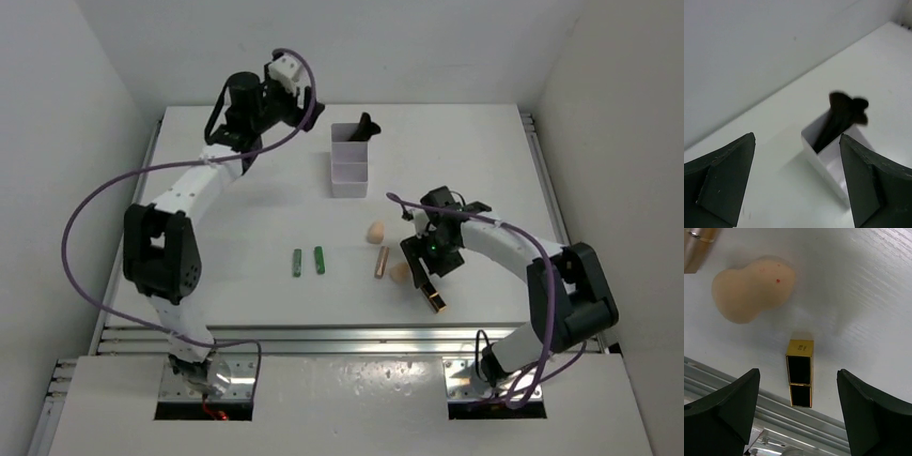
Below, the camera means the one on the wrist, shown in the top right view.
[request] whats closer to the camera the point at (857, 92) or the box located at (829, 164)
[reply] The box located at (829, 164)
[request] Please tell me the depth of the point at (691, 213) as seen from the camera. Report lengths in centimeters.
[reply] ~7.1 cm
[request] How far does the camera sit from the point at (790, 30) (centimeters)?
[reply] ~43.9 cm
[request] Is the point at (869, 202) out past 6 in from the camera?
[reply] Nope
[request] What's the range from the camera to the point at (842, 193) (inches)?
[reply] ~13.0 in
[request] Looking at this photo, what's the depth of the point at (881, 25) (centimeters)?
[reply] ~67.3 cm
